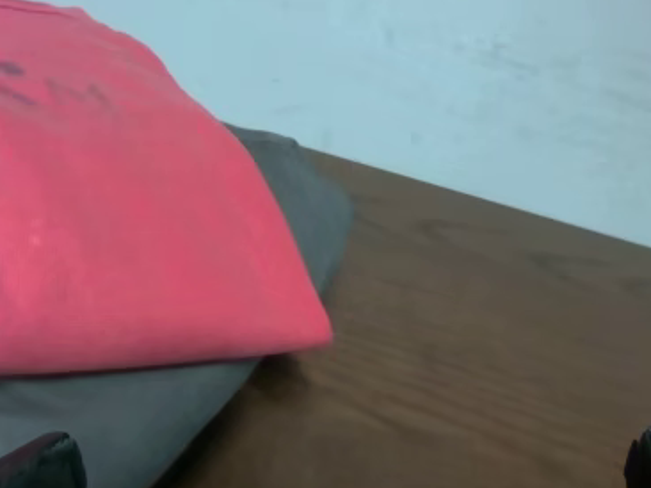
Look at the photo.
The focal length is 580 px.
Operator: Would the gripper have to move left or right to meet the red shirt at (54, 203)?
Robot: Left.
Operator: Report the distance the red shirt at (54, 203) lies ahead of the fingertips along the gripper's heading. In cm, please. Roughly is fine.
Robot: 12 cm ahead.
